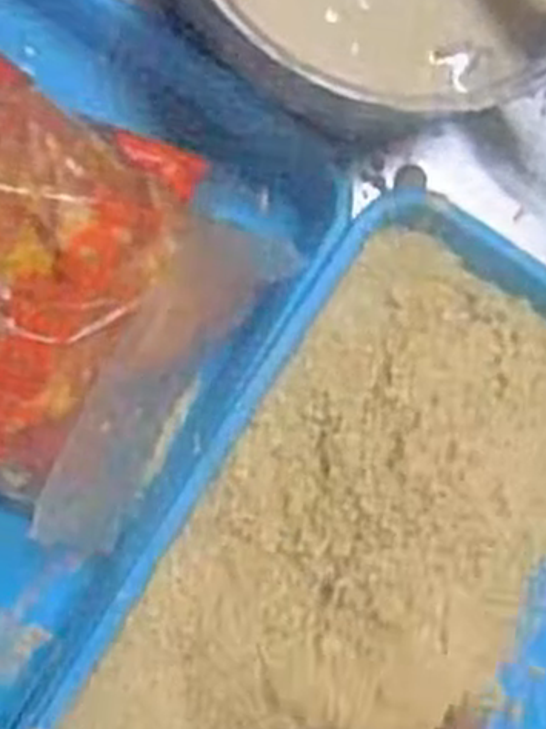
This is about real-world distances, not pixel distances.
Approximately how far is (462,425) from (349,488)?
0.066 meters

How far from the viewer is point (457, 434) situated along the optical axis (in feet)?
1.989

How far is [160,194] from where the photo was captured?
1.897ft

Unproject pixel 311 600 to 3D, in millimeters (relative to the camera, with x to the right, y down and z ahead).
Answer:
(19, 120, 603)

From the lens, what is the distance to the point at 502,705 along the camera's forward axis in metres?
0.647

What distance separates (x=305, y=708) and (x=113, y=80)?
33.3 cm

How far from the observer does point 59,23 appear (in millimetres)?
609

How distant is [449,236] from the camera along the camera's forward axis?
2.009 ft

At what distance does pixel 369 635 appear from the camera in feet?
1.973

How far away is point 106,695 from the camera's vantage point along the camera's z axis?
59.2cm

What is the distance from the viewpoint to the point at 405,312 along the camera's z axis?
0.617 m

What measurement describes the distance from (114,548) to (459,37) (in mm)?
305

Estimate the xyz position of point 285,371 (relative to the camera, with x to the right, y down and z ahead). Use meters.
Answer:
(0.006, 0.004, 0.607)

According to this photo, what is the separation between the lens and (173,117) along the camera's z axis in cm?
62.6

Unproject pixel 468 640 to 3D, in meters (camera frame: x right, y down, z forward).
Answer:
(0.102, 0.145, 0.620)

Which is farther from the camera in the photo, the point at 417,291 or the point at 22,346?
the point at 417,291

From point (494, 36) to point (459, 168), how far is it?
98 mm

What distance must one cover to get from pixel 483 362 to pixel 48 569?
25.1 cm

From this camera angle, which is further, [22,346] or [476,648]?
[476,648]

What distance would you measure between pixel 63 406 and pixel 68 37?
0.189 m
